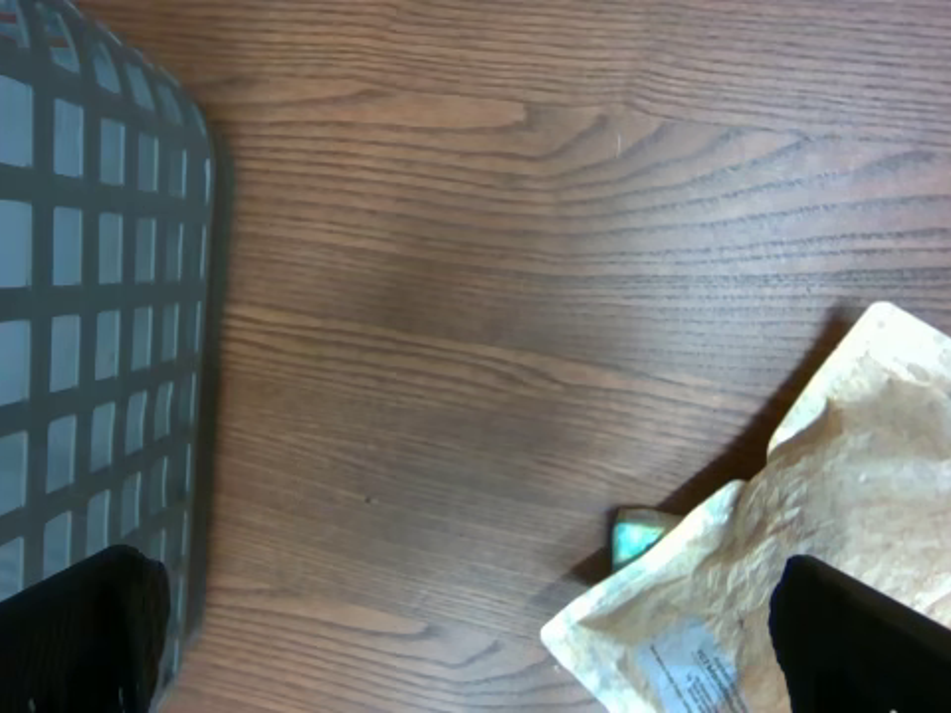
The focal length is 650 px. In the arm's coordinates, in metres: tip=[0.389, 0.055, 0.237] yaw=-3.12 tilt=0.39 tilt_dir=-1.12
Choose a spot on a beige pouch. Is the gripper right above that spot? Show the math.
Beige pouch: pixel (924, 486)
Spot straight below the gripper: (540, 378)
Error right in the picture ≈ 0.145 m
Error up in the picture ≈ -0.026 m
Picture right, in the arm's axes = (cos(yaw), sin(yaw)) = (cos(-3.12), sin(-3.12)) = (-1.000, -0.022)
Picture up, in the arm's axes = (-sin(yaw), cos(yaw)) = (0.022, -1.000)
Move = error right × picture right + error up × picture up = 0.145 × (-1.000, -0.022) + (-0.026) × (0.022, -1.000) = (-0.146, 0.023) m
Target = tip + move = (0.389, 0.055) + (-0.146, 0.023) = (0.243, 0.078) m
Distance to move = √((-0.146)² + 0.023²) = 0.148 m
Lined up (within 0.02 m)? 0.148 ≥ 0.02, so no
